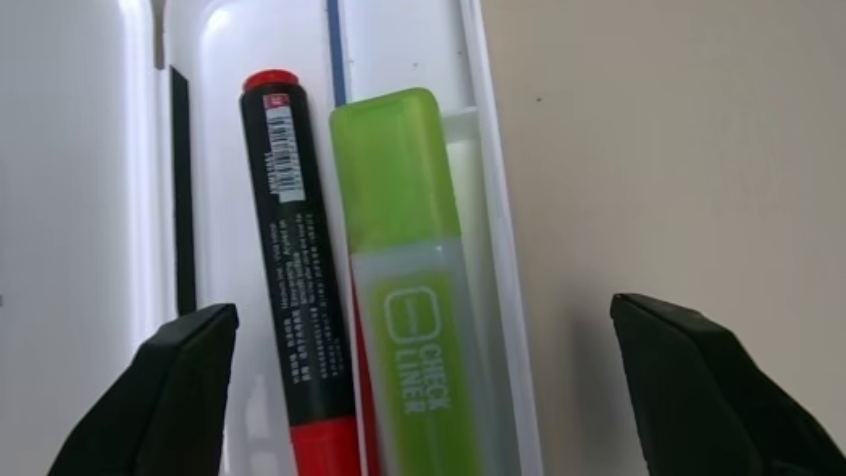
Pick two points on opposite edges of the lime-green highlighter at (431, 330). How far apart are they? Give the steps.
Physical size ≈ 2.5 cm
Opposite edges: (365, 340), (474, 324)
Size in pixels = sqrt((474 - 365)^2 + (340 - 324)^2) = 110 px
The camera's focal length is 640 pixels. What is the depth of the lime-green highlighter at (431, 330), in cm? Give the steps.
Depth = focal length * physical size / size in pixels = 640 * 2.5 / 110 = 14.5 cm
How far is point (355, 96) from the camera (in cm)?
17.3
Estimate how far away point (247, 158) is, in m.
0.175
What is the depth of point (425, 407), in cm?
14.1
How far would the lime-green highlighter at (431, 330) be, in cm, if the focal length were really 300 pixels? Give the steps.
Depth = focal length * physical size / size in pixels = 300 * 2.5 / 110 = 6.8 cm
